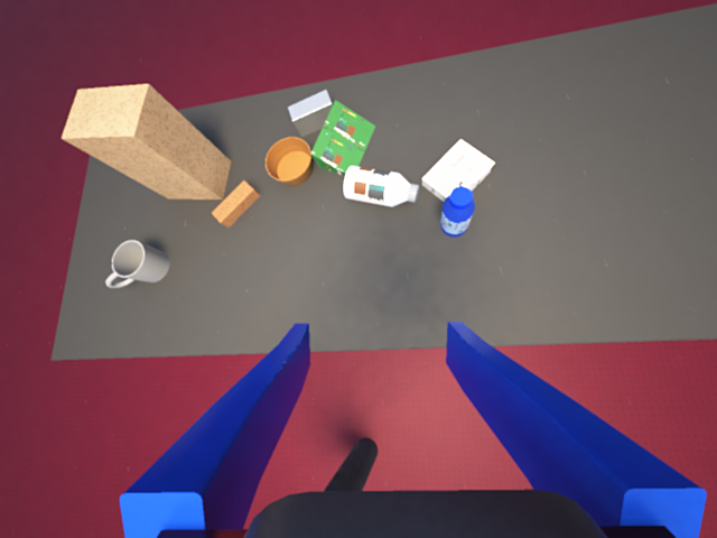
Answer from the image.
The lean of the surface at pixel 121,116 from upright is 90 degrees.
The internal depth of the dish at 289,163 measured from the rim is 3.3 centimetres.
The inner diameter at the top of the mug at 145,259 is 6.7 centimetres.
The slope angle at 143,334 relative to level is 0 degrees.
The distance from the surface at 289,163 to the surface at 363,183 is 19.1 centimetres.
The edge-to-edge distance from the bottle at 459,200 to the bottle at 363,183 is 5.1 centimetres.
